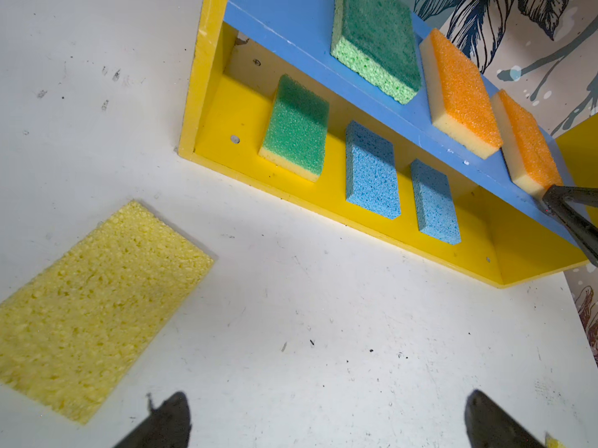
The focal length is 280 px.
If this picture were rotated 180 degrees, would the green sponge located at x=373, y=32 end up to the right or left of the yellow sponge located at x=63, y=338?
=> left
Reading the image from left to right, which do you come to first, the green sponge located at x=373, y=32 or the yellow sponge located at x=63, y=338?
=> the yellow sponge
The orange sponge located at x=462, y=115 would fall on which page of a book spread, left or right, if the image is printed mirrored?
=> left
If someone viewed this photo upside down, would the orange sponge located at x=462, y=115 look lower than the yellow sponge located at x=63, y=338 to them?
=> yes
